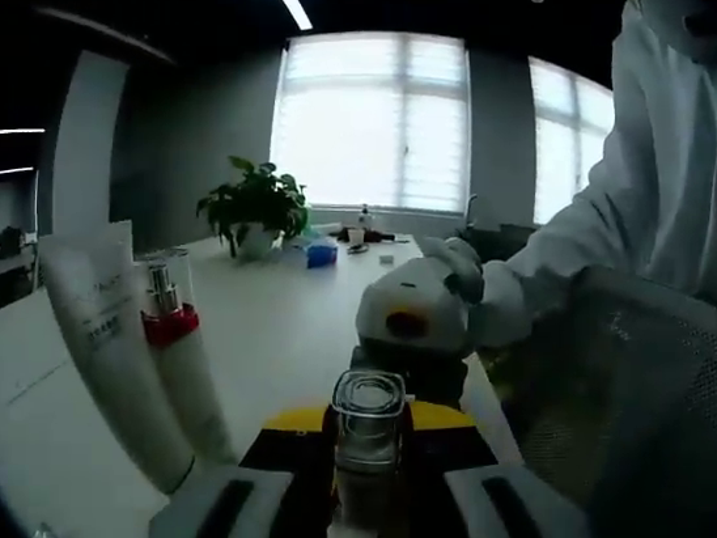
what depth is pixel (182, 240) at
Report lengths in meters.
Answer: About 2.512 meters.
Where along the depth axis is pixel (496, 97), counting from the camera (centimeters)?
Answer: It's about 197.1 centimeters away.
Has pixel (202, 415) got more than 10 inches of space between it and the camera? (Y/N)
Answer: N
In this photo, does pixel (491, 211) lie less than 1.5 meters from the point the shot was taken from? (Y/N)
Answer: N
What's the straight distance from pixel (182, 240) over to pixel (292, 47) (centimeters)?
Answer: 230.0 centimeters
